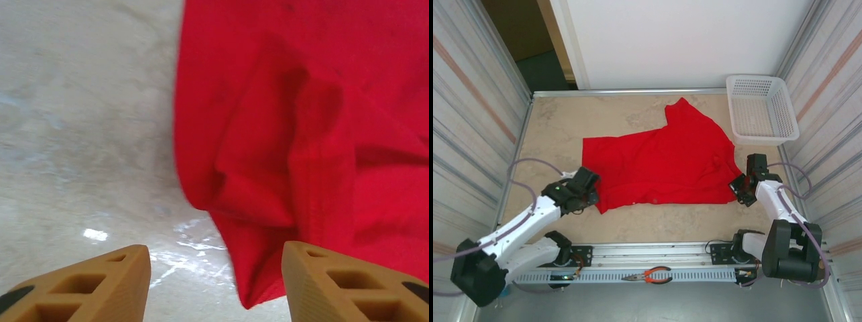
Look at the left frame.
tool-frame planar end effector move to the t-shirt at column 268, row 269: 3 cm to the right; 5 cm down
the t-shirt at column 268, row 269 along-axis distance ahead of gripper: 4 cm
